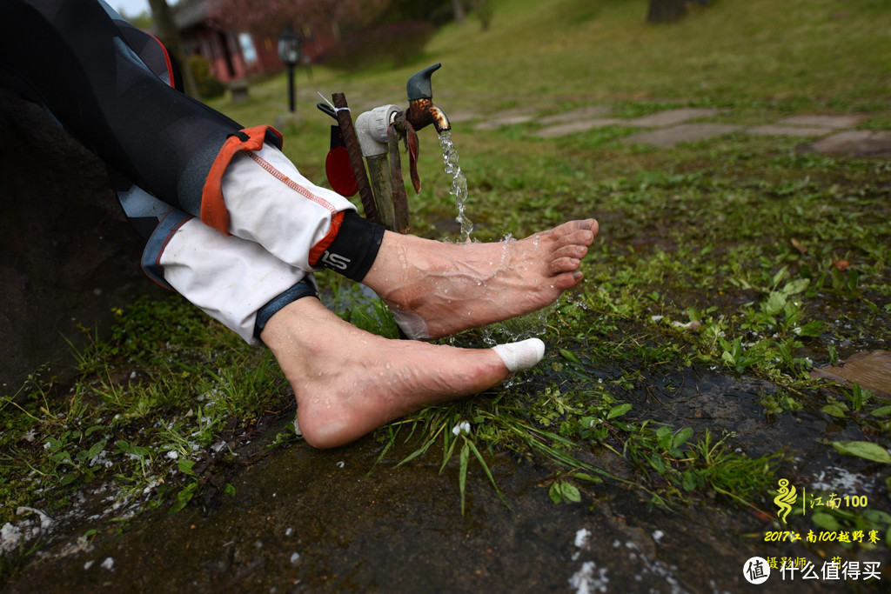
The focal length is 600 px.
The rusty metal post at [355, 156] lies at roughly 68.6 centimetres from the camera.
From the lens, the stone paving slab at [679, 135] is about 202.6 centimetres away.
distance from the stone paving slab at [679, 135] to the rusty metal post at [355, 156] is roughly 166.0 centimetres
